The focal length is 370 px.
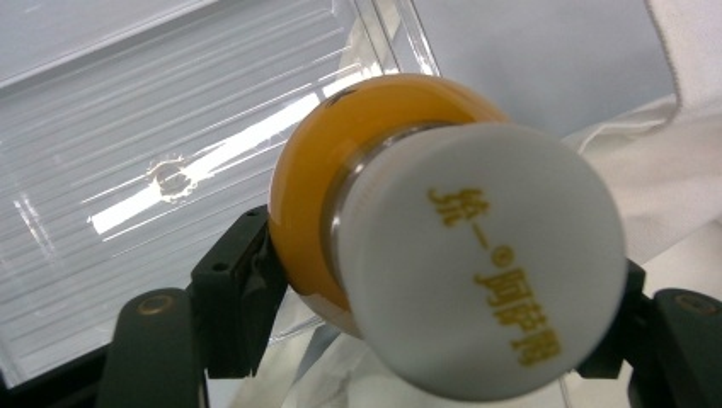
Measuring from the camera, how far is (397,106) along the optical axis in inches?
3.16

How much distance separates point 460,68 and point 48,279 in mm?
252

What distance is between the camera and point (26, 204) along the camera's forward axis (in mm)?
193

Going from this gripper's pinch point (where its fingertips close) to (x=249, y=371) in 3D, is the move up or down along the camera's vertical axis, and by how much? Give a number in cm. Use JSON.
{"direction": "down", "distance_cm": 2.6}

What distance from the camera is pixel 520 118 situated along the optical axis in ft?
0.69

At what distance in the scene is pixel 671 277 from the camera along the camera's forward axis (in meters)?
0.23

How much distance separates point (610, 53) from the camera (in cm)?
20.9

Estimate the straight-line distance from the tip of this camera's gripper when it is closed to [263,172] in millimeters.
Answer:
109

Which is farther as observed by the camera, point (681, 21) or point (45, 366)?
point (45, 366)

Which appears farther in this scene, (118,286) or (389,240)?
(118,286)

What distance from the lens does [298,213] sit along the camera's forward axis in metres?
0.08

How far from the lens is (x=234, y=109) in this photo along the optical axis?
0.20 meters

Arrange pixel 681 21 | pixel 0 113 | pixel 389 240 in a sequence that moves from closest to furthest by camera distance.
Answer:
pixel 389 240 < pixel 681 21 < pixel 0 113

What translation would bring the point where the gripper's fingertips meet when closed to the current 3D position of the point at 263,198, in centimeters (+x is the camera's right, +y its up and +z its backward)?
(-6.3, 1.1, -8.8)

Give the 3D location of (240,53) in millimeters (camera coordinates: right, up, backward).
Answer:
(-63, 79, -192)

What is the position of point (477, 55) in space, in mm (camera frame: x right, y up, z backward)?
(64, 82, -203)

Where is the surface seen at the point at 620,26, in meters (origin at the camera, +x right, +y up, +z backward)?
(0.147, 0.101, -0.207)

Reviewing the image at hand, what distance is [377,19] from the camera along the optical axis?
0.20 m

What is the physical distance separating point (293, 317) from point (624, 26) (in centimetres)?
24.7

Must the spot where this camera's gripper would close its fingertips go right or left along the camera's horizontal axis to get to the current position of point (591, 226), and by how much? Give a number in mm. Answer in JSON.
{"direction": "right", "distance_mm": 23}

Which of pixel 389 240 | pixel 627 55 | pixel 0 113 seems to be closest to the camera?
pixel 389 240

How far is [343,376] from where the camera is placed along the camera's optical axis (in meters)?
0.14

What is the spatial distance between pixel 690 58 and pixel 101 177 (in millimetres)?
259

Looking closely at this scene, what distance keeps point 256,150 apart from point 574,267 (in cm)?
17.5

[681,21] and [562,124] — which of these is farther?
[562,124]

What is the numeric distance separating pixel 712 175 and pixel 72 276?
308mm

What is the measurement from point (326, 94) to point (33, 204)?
16.5cm
